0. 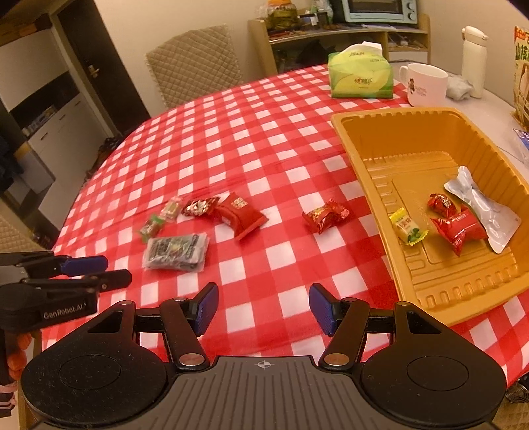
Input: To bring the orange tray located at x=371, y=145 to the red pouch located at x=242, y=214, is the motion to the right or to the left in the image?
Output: left
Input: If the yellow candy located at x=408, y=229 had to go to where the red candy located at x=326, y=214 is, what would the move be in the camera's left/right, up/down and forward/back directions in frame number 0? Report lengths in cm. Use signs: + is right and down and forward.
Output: [-8.3, -1.5, 3.2]
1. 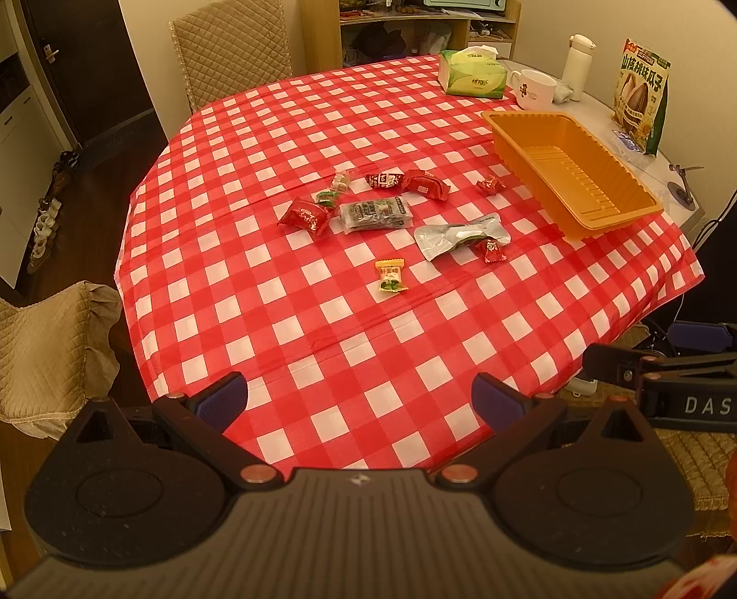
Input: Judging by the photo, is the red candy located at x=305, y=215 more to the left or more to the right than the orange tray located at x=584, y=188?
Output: left
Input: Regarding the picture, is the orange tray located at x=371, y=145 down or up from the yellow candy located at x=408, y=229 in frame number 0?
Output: up
